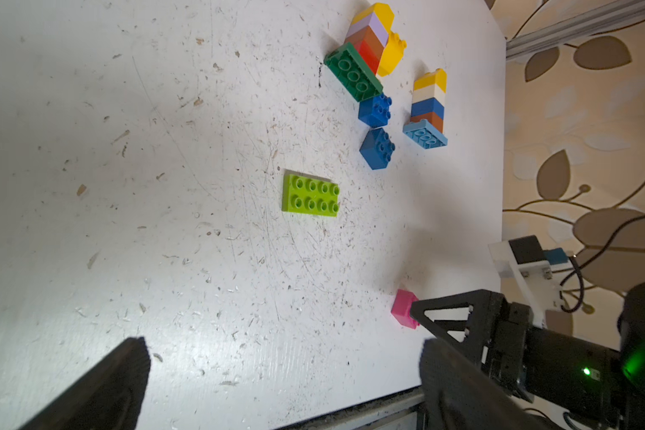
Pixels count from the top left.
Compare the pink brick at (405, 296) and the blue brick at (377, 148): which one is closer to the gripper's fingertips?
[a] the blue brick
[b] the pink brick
[a]
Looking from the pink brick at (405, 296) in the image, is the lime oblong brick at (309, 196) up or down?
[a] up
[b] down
[a]
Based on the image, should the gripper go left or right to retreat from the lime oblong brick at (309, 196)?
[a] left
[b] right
[a]
